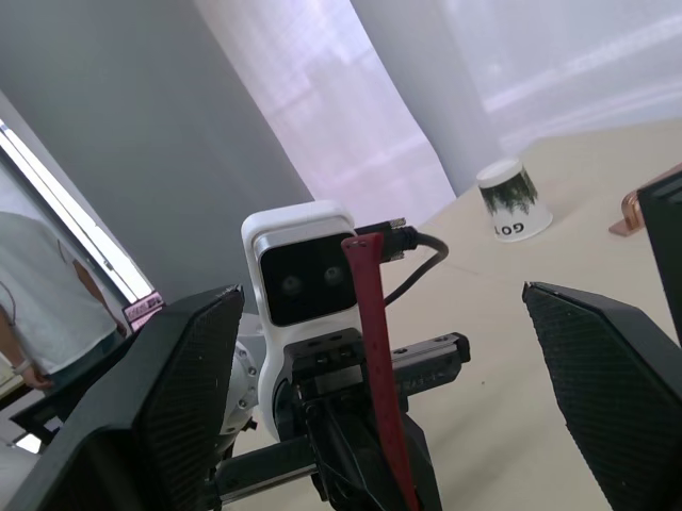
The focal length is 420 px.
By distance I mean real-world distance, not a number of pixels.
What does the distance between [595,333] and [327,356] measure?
0.373ft

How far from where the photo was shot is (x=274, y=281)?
166 millimetres

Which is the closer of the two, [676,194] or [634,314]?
[634,314]

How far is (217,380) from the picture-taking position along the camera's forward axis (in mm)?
83

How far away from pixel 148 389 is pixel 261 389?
5.09 inches

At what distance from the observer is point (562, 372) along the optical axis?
0.087m

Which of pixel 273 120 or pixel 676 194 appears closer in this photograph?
pixel 676 194

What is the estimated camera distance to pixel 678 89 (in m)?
0.663

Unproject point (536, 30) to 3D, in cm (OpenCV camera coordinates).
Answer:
(38.2, -42.9, 80.4)

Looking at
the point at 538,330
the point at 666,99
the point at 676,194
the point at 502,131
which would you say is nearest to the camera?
the point at 538,330

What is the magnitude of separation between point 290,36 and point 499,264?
95.8 cm

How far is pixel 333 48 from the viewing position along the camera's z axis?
1131mm

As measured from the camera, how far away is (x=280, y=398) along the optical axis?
0.573 feet

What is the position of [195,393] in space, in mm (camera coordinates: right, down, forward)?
(-25, 25, 72)

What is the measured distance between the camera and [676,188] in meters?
0.148

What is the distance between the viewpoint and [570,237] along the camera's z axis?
471mm

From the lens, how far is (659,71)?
2.205 feet

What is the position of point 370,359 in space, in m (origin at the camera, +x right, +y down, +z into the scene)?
(0.007, 0.028, 0.105)

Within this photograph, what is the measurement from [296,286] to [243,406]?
0.417 feet

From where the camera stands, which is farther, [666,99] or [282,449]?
[666,99]

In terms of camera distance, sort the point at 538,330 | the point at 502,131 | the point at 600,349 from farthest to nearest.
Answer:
the point at 502,131
the point at 538,330
the point at 600,349

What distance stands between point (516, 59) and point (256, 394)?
908mm

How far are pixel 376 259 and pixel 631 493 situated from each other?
6.4cm
